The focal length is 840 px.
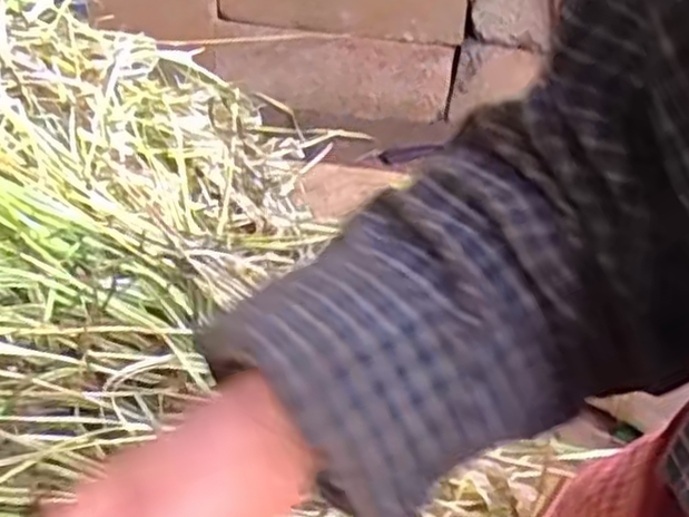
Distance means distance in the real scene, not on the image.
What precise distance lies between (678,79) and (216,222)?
71.0 centimetres

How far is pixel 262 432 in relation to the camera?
0.279 meters

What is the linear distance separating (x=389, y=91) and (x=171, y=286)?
26.67 inches

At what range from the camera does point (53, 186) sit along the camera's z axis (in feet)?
2.462

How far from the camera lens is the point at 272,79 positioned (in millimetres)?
1373

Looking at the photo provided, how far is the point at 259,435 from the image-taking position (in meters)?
0.278

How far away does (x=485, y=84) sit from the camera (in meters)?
1.251

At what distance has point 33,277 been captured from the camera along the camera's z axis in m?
0.715

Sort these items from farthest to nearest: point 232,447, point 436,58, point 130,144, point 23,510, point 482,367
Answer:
point 436,58
point 130,144
point 23,510
point 482,367
point 232,447

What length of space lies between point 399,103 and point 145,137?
1.675 feet

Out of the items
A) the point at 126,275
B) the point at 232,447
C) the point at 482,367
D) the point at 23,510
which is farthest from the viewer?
the point at 126,275

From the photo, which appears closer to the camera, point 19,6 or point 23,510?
point 23,510

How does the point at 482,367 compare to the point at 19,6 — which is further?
the point at 19,6

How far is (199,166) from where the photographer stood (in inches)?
37.89

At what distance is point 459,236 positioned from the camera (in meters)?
0.313

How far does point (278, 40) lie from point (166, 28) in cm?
18.3

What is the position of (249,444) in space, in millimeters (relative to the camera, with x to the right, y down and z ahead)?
(-32, 60, 276)

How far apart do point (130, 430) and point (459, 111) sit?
81.8 cm

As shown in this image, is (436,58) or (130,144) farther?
(436,58)

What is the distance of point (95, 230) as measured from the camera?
732 millimetres

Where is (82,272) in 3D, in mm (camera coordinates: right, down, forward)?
(-231, 13, 718)

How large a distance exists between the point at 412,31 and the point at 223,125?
39.3 centimetres

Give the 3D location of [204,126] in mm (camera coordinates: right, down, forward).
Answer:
(-170, -160, 996)
